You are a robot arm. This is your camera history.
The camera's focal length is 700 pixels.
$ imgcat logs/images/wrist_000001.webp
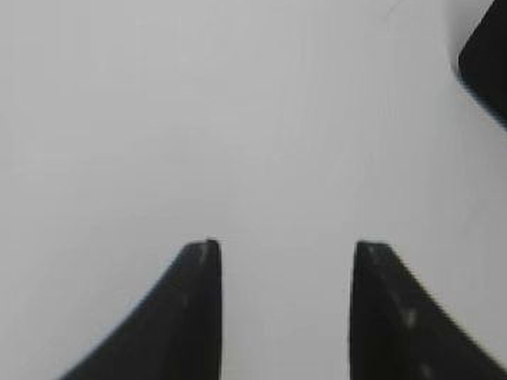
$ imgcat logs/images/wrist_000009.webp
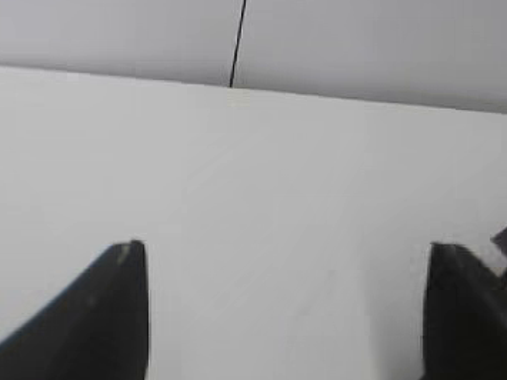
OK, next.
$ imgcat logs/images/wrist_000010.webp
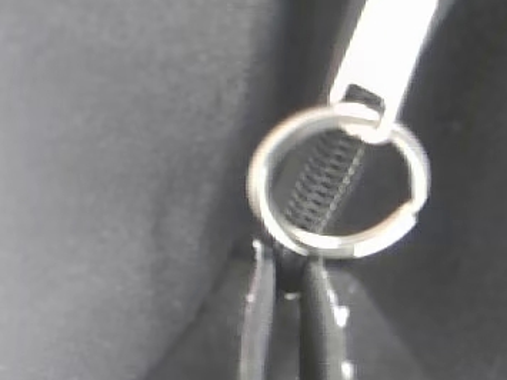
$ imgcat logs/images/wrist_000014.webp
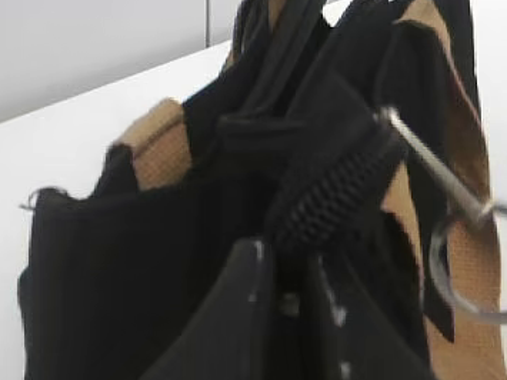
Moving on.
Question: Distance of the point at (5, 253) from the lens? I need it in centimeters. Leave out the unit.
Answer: 36

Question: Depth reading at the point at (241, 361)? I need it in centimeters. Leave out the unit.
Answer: 8

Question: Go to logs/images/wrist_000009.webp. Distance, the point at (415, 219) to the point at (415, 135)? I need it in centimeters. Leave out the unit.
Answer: 11

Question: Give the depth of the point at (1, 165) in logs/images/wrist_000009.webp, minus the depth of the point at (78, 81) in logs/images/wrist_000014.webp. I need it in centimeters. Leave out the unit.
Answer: -11

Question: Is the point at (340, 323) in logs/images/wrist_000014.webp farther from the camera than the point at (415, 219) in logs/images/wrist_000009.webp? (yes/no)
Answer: No

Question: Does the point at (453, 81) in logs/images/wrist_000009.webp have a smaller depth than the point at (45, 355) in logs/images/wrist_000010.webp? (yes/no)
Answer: No

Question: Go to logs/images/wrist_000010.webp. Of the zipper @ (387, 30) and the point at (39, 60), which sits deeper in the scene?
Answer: point at (39, 60)

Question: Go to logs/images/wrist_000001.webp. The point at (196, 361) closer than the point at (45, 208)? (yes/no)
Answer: Yes

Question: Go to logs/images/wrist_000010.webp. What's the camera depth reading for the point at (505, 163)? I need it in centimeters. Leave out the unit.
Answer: 12

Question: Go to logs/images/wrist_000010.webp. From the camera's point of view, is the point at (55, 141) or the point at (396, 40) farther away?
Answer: point at (55, 141)

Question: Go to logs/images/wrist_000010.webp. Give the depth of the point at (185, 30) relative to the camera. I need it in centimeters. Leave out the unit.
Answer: 13

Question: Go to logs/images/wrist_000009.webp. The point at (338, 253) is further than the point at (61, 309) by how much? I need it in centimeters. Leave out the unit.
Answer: 34

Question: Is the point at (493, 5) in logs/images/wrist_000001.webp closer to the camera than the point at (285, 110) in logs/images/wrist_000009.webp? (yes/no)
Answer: Yes

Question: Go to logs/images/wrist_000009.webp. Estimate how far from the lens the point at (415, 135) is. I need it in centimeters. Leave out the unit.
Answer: 56

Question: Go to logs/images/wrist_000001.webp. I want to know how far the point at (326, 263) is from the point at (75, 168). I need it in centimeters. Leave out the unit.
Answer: 16

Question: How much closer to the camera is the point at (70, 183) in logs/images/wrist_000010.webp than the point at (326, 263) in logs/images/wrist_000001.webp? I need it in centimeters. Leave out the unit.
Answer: 24

